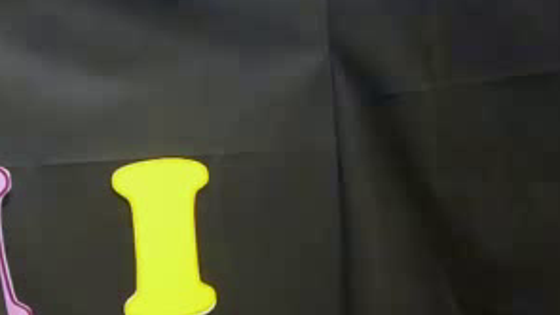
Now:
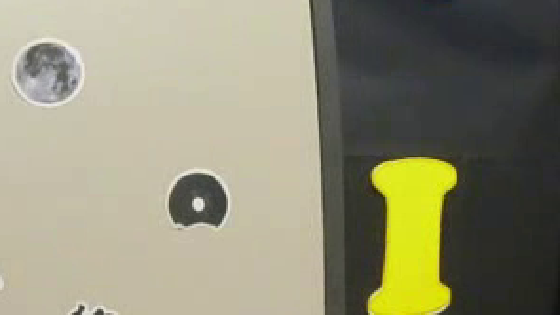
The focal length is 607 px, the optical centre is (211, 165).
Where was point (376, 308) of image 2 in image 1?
[133, 313]
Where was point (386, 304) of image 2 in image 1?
[143, 309]
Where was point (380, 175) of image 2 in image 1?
[121, 179]
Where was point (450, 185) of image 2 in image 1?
[202, 183]
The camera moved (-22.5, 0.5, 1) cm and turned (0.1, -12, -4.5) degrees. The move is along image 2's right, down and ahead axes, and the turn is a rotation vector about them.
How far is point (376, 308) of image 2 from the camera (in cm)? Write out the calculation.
Same point in image 1: (133, 313)
Lens distortion: too large to triangulate
Depth by eye: about 100.0 cm
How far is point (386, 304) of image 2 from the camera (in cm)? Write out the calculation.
Same point in image 1: (143, 309)
Lens distortion: too large to triangulate
Depth by eye: about 100.2 cm
